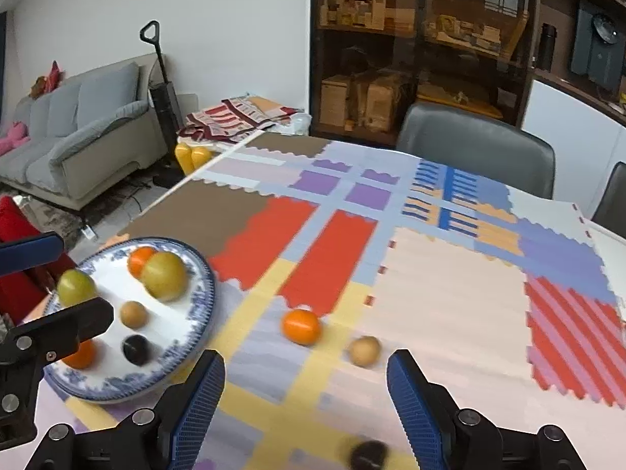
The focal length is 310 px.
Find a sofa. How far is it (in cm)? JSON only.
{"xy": [82, 148], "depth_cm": 131.4}
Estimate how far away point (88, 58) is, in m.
1.707
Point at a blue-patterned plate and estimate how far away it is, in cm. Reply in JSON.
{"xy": [199, 321], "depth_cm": 27.8}
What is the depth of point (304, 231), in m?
0.393
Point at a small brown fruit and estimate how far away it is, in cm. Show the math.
Location: (364, 352)
Edges: (347, 351), (381, 351)
Size in pixels = 381 - 347 = 34 px
Actual size ≈ 2.9 cm
Depth = focal length · actual size / size in pixels = 310 · 2.9 / 34 = 26.4 cm
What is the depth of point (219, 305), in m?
0.307
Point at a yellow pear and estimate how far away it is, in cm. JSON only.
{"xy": [163, 274], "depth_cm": 28.0}
